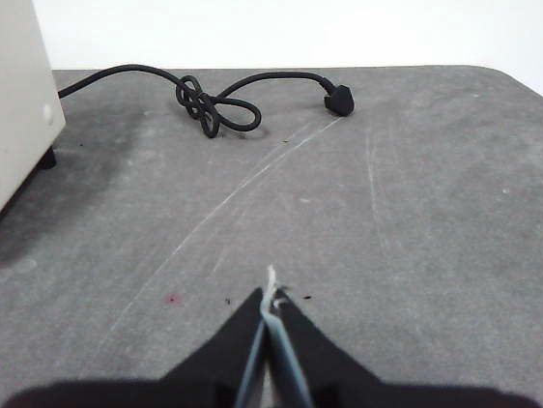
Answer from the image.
Q: Compare the depth of the surface at (375, 37) and the surface at (206, 294); which is closer to the camera? Reply in plain English.
A: The surface at (206, 294) is closest.
Q: between the surface at (500, 139) and the surface at (123, 364) which is further from camera
Reply in plain English.
A: The surface at (500, 139), I'd say.
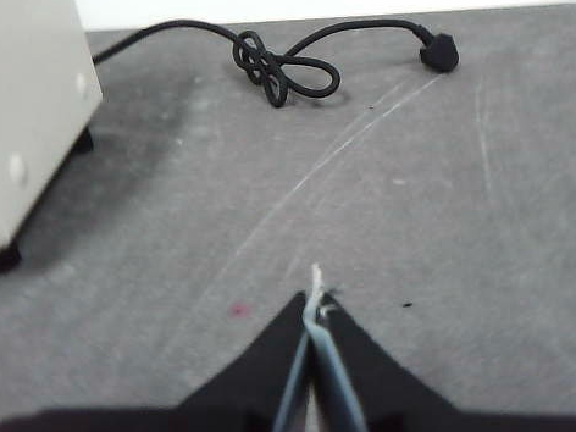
Q: Compare the depth of the surface at (166, 400) and the surface at (332, 162); which is closer to the camera? Reply in plain English.
A: The surface at (166, 400) is closest.
Q: between the surface at (464, 278) and the surface at (245, 353) which is further from camera
Reply in plain English.
A: The surface at (464, 278), I'd say.
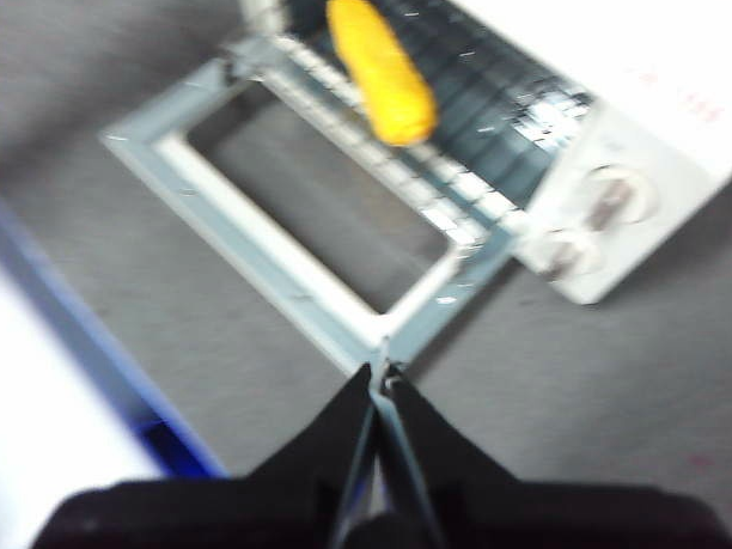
Q: Compare the depth of the surface at (141, 176) and the knobs at (610, 196); which is closer to the camera? Reply in plain English.
A: The knobs at (610, 196) is closest.
Q: between the door at (288, 275) and the surface at (342, 225) which is further from camera
Reply in plain English.
A: The surface at (342, 225), I'd say.
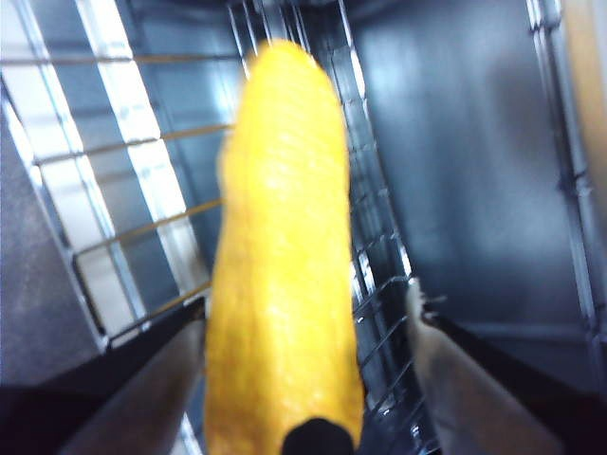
Q: Compare the depth of the surface at (580, 120) and the corn at (280, 275); which is closer to the camera? Reply in plain English.
A: The corn at (280, 275) is closest.
Q: between the surface at (351, 162) and the surface at (332, 387) which is further from camera
Reply in plain English.
A: The surface at (351, 162), I'd say.
